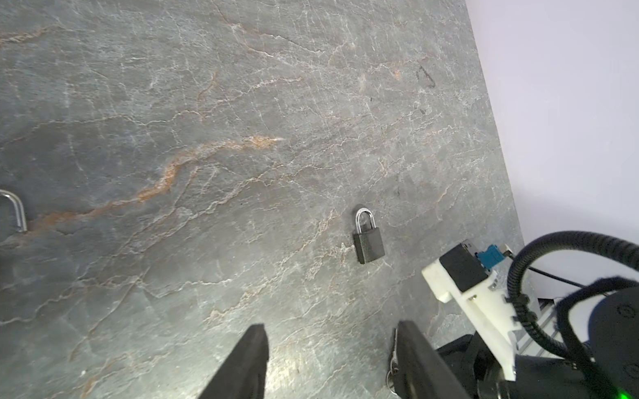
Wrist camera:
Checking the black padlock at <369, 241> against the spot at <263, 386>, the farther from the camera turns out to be the black padlock at <369, 241>.
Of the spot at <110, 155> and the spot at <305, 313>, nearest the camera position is the spot at <110, 155>.
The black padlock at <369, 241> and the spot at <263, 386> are 19.9 centimeters apart.
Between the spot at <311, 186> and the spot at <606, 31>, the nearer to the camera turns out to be the spot at <311, 186>.
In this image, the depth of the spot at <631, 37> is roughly 42.7 centimeters.
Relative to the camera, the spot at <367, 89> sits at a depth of 33.5 centimeters.
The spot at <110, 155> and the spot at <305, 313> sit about 18.1 centimeters from each other.
